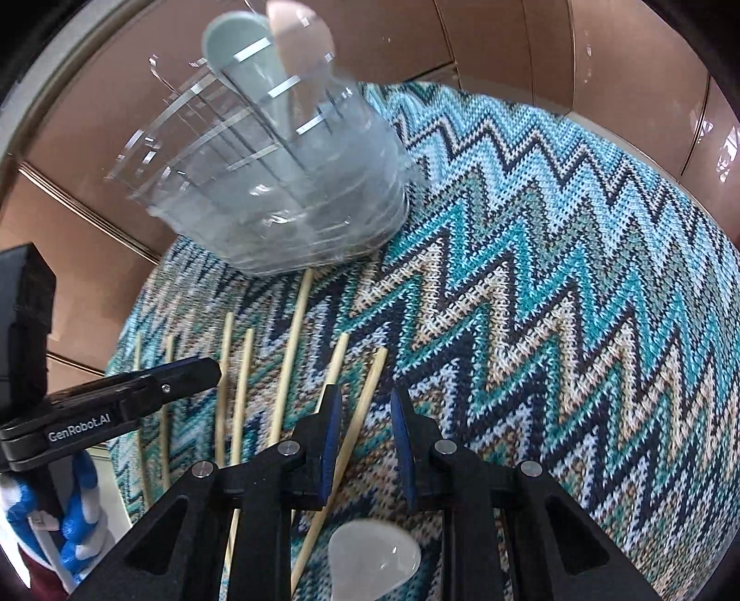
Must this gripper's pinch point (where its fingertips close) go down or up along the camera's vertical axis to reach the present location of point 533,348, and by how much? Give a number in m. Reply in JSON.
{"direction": "up", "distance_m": 0.023}

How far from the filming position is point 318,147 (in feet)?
0.325

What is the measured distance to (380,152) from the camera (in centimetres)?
12.2

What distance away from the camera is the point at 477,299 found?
14.6 centimetres

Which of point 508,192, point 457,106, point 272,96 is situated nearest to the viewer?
point 272,96

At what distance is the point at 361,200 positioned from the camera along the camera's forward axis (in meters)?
0.132

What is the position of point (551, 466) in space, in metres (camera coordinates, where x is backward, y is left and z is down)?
(-0.103, -0.090, 0.070)

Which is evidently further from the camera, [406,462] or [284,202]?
[284,202]

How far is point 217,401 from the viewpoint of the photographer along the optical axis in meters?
0.180

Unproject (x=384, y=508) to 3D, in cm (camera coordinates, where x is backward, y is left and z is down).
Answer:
(-12.3, -0.9, 9.7)

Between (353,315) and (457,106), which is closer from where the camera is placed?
(353,315)

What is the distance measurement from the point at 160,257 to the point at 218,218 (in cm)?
27.5

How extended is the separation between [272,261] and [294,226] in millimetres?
38

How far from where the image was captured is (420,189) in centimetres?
18.5

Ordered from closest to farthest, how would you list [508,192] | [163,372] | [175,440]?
1. [163,372]
2. [508,192]
3. [175,440]

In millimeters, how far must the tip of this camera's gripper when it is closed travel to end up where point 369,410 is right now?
19

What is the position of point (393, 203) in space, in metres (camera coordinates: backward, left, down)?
(-0.148, -0.015, -0.066)

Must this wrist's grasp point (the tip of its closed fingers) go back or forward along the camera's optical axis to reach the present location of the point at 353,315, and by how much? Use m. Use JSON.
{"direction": "forward", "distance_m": 0.038}

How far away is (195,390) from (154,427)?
0.394ft

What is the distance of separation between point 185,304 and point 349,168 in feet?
0.691

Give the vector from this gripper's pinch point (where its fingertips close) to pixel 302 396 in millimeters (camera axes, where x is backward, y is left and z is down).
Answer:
(-31, 38, 8)

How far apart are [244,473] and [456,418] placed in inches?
3.96

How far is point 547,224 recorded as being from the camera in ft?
0.476

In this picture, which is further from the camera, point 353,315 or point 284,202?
point 353,315

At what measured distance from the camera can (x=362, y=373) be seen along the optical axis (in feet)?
0.503

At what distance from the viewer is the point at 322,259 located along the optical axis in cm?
16.1

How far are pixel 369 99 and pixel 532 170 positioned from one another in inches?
7.99
